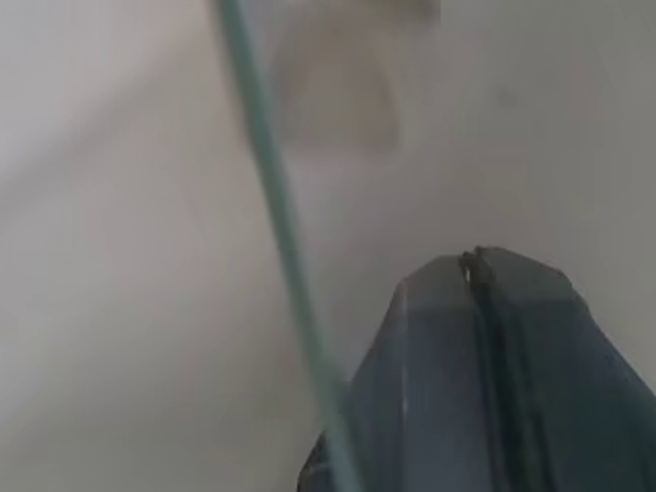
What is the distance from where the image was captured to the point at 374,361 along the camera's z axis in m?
0.07

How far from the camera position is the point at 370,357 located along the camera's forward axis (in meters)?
0.07

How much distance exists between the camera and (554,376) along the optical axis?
0.213 feet

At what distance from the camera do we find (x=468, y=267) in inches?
3.17

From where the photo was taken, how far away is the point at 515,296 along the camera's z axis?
0.240 feet
